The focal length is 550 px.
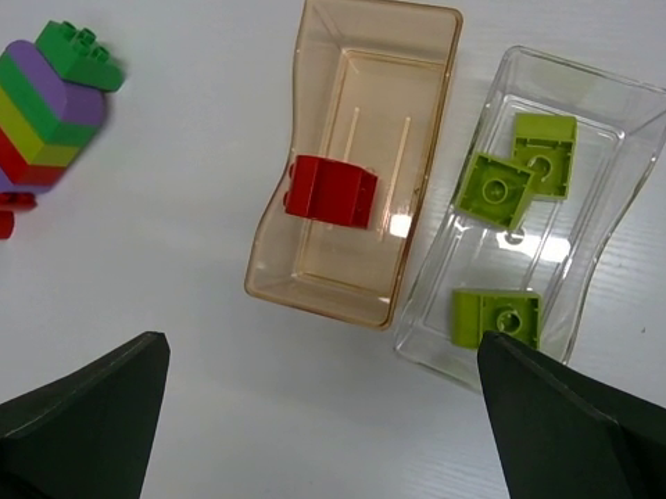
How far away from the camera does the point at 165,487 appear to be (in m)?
0.372

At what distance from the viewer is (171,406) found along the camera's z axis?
0.370 metres

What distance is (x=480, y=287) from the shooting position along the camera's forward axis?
1.054ft

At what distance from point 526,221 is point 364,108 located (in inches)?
4.65

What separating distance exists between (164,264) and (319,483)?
178mm

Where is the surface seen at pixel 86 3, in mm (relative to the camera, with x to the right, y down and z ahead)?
(-172, -172, 384)

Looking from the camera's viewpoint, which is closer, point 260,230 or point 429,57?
point 260,230

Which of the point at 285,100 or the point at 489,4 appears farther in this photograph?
the point at 285,100

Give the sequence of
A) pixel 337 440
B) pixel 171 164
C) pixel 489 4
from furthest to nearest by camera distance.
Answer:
pixel 171 164, pixel 337 440, pixel 489 4

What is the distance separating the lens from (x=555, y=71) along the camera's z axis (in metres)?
0.311

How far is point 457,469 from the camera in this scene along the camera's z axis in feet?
1.068

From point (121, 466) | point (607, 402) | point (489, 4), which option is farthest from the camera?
point (489, 4)

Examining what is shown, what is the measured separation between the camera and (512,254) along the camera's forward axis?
1.040 ft

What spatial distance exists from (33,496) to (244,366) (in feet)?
0.920

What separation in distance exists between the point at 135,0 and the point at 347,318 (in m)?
0.268

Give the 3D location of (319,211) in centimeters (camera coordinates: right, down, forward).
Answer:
(-0.7, -2.0, 28.7)

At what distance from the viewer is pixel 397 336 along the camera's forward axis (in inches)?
13.13

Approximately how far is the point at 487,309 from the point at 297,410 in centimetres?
13.8

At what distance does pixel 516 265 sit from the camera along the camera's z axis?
1.038 ft

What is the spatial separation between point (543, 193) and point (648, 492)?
0.779 ft

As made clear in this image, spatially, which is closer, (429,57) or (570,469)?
(570,469)

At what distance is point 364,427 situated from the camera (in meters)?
0.339

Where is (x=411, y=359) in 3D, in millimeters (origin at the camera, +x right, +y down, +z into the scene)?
(48, 67, 331)
